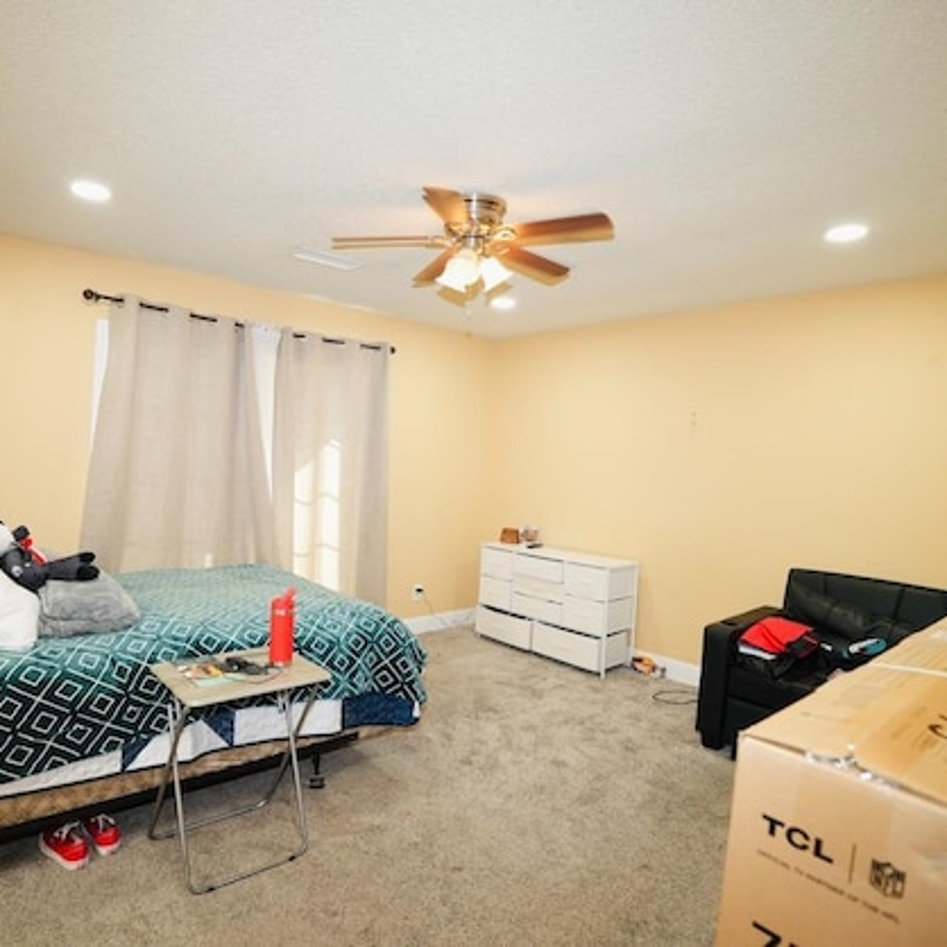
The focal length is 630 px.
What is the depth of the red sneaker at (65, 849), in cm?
209.6
